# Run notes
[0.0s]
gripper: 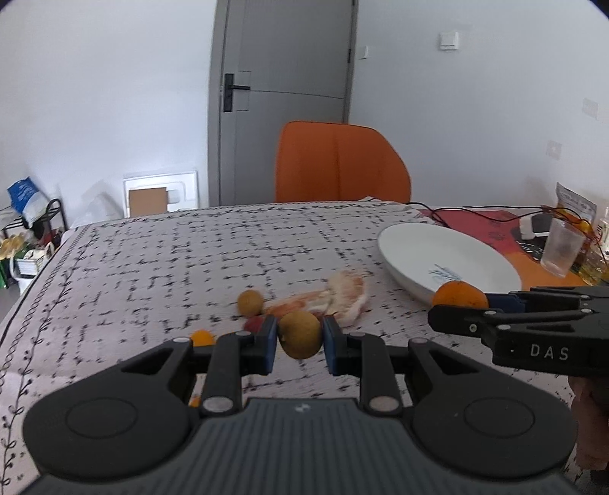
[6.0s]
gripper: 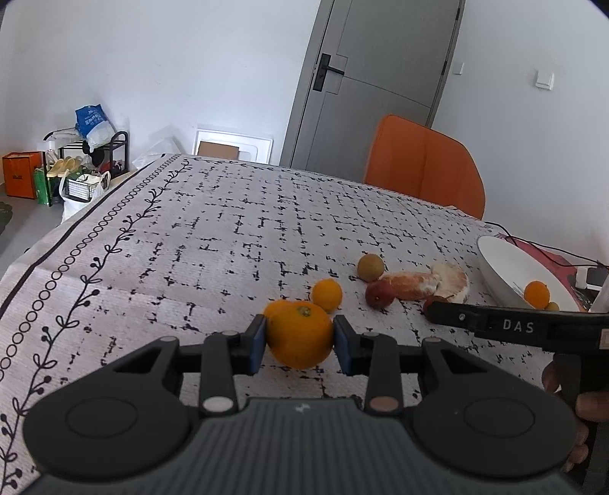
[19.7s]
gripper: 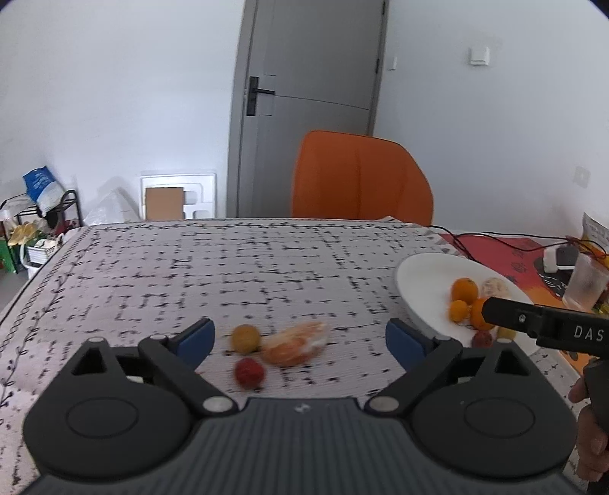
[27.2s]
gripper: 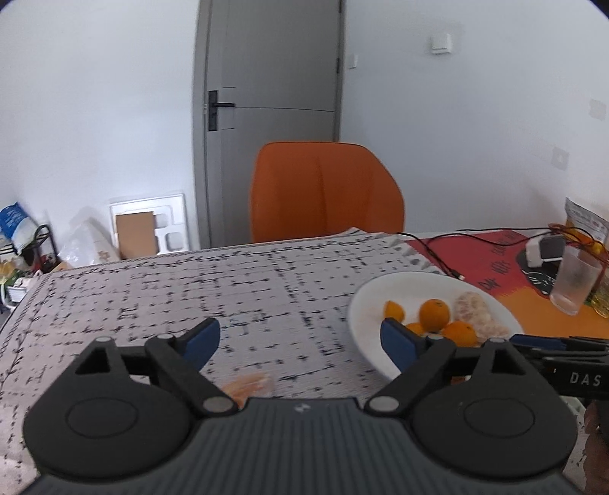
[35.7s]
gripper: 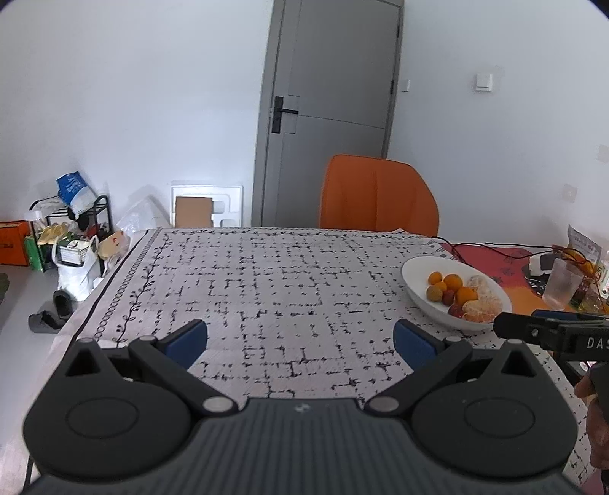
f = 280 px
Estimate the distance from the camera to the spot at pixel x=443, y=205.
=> 50.7 inches
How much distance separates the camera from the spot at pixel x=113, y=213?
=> 63.5 inches
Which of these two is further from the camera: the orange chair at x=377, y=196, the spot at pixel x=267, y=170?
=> the spot at pixel x=267, y=170
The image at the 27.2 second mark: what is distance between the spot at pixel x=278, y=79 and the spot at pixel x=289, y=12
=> 18.3 inches
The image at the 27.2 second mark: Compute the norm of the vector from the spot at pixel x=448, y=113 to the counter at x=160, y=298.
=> 42.3 inches
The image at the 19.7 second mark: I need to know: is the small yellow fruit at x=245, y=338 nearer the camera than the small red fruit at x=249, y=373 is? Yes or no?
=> no
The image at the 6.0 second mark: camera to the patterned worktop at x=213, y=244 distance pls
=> 9.6 inches
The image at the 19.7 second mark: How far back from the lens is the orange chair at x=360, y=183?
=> 31.9 inches
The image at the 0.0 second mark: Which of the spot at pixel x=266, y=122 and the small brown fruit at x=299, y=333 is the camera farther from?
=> the spot at pixel x=266, y=122
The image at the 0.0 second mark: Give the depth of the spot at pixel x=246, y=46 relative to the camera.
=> 50.3 inches
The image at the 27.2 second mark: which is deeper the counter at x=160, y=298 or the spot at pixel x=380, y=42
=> the spot at pixel x=380, y=42
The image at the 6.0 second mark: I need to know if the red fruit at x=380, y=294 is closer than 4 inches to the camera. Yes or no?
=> no
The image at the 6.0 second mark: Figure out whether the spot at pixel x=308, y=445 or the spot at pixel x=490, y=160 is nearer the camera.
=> the spot at pixel x=308, y=445
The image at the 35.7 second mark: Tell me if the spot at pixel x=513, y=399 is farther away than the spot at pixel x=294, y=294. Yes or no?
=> no
